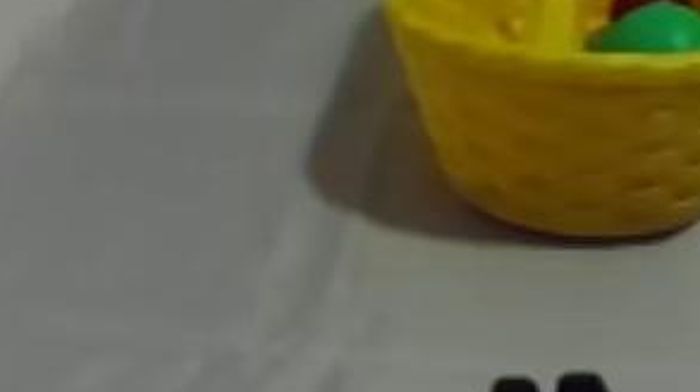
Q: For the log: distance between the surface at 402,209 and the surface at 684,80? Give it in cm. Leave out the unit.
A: 16.5
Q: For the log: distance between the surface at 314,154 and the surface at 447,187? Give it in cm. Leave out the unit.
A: 8.1
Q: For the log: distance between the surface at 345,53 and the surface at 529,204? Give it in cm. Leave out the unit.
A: 20.8
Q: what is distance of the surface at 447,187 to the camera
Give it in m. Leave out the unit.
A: 0.478
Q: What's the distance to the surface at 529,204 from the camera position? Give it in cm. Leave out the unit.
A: 42.7
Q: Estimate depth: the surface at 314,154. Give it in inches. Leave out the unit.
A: 20.2
